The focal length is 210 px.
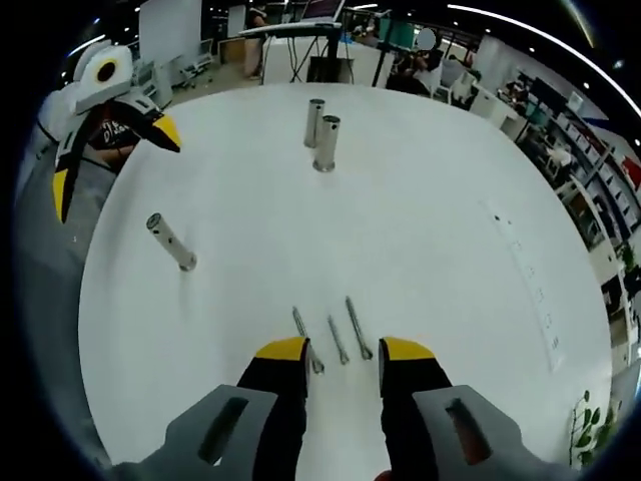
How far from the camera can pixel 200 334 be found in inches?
5.09

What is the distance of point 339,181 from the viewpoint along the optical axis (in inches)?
9.10

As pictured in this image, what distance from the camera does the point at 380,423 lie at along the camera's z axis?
0.11m

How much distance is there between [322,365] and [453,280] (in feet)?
0.48

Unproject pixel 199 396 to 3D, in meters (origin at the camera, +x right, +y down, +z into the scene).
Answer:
(-0.100, 0.113, 0.103)

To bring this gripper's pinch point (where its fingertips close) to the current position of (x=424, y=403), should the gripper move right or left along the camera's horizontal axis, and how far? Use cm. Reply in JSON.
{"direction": "right", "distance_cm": 2.5}

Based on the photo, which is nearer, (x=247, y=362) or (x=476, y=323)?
(x=247, y=362)

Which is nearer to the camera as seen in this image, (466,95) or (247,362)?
(247,362)

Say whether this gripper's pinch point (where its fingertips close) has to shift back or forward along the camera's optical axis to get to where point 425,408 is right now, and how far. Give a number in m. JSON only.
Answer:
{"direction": "back", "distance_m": 0.078}

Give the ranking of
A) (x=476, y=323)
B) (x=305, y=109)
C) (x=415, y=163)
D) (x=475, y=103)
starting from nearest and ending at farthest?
(x=476, y=323) < (x=415, y=163) < (x=305, y=109) < (x=475, y=103)

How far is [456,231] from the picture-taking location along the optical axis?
0.720ft

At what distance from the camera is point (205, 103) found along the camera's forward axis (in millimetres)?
330

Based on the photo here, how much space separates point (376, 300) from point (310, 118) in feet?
0.72

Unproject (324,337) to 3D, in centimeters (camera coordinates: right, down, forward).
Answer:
(-0.8, 6.7, 14.5)

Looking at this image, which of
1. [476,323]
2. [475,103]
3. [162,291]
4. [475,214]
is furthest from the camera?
[475,103]

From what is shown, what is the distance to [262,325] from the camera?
0.14 metres

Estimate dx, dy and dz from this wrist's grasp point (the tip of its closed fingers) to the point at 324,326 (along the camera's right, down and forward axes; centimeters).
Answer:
(-1.2, -0.1, 2.4)

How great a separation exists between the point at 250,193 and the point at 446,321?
0.746 ft

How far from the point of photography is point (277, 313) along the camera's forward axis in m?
0.15

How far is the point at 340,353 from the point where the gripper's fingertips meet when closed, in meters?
0.02

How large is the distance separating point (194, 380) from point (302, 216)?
174 millimetres

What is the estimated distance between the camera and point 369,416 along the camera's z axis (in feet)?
0.38

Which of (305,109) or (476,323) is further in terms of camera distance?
(305,109)

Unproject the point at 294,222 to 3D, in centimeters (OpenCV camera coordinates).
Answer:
(-3.6, -2.0, 19.3)

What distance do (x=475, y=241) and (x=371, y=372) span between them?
0.637 feet

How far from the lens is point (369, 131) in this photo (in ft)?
1.01

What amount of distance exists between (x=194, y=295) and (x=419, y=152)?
35.0 centimetres
